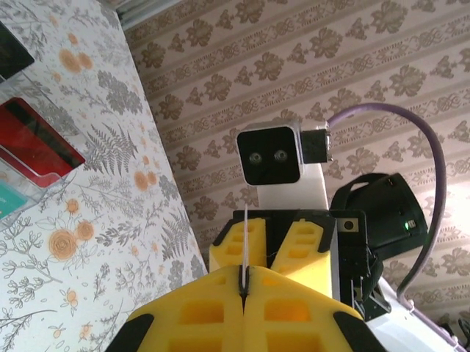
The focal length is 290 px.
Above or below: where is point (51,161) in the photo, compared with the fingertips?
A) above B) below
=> A
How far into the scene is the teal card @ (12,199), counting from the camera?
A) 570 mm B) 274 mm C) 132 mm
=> B
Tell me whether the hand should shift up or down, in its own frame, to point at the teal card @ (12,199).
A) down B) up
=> A
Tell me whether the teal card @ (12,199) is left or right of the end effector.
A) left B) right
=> A
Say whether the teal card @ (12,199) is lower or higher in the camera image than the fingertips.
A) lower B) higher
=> B
